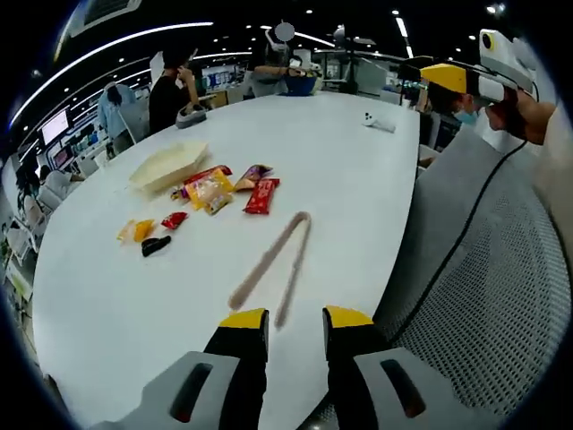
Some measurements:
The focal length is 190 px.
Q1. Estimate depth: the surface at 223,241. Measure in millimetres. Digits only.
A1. 223

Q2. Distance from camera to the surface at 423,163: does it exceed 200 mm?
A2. yes

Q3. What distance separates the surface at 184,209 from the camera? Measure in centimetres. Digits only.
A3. 27.2

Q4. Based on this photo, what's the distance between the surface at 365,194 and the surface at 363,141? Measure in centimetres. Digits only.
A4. 25.8

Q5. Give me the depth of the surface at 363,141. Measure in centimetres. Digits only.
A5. 46.0

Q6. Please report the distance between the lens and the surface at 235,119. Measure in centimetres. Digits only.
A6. 69.9

